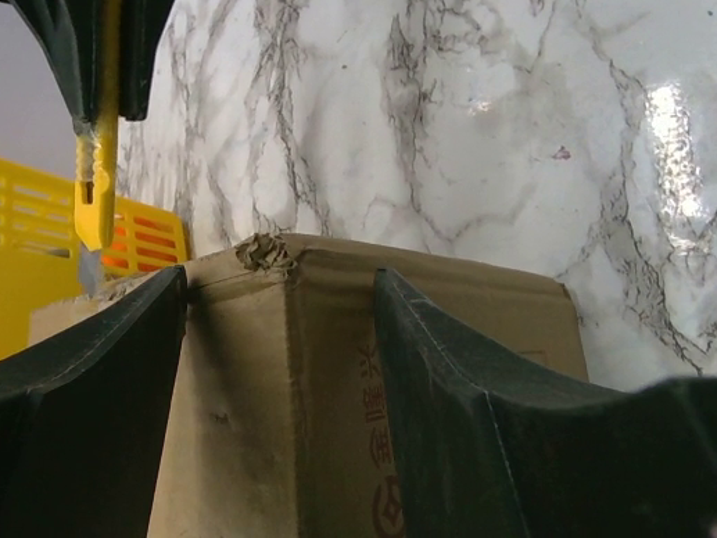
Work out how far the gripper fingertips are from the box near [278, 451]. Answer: around 4.4 centimetres
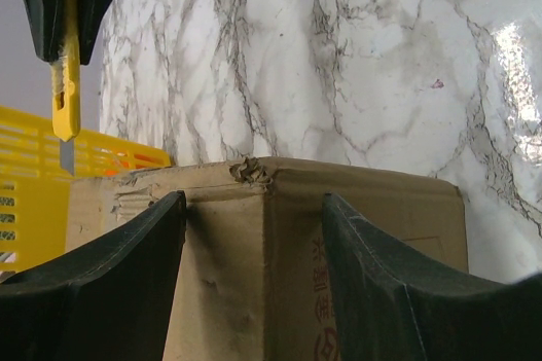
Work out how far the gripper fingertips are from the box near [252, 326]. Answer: around 4.3 centimetres
